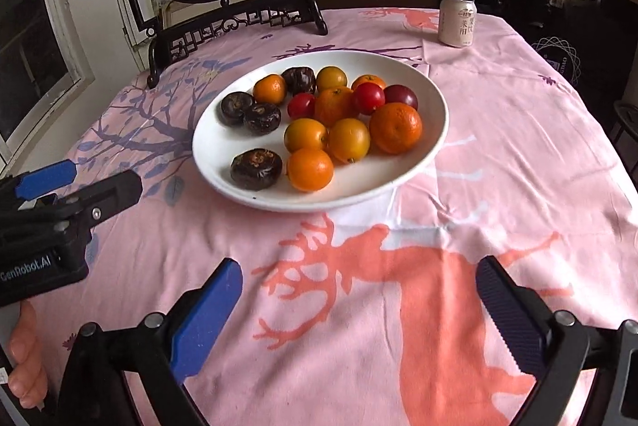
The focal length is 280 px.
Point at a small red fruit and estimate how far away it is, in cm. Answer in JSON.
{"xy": [368, 96], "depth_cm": 24.8}
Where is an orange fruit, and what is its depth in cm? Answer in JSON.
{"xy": [396, 127], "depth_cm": 23.0}
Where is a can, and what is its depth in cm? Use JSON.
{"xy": [457, 11], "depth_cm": 39.0}
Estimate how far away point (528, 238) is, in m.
0.194
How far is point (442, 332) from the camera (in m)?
0.156
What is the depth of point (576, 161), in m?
0.236
